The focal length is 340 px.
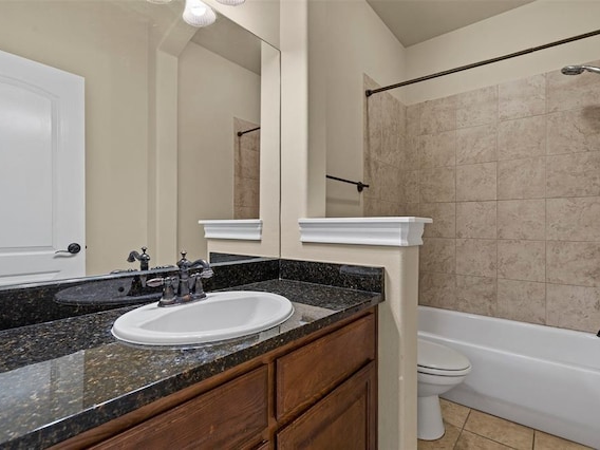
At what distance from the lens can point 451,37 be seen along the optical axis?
2.52m

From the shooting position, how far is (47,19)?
94 cm

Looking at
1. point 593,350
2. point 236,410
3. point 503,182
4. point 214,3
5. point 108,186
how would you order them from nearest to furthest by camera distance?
point 236,410 → point 108,186 → point 214,3 → point 593,350 → point 503,182

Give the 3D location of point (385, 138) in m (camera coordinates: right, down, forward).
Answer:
(0.64, -0.65, 2.49)

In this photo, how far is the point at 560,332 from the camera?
2012 millimetres

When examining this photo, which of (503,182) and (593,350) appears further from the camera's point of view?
(503,182)

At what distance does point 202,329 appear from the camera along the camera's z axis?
1.04m

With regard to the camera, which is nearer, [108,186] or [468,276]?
[108,186]

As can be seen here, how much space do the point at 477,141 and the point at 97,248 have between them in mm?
2441

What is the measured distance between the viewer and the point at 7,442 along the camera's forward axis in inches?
16.7

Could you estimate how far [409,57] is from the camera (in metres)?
2.75

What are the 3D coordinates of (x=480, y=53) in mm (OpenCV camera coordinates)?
(1318, -1254, 2396)

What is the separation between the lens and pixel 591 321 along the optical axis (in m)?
1.97

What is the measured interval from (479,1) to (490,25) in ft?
0.81

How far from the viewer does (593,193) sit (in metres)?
1.97

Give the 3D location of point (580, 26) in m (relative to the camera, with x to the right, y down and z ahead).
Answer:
(1.74, -1.23, 2.01)

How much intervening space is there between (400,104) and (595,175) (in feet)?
4.55

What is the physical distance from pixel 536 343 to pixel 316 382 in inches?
75.1

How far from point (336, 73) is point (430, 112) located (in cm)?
101

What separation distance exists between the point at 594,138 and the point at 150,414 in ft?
8.53

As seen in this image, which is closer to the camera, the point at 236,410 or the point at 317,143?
the point at 236,410

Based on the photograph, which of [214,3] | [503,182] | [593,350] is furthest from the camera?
[503,182]

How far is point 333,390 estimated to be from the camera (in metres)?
0.99
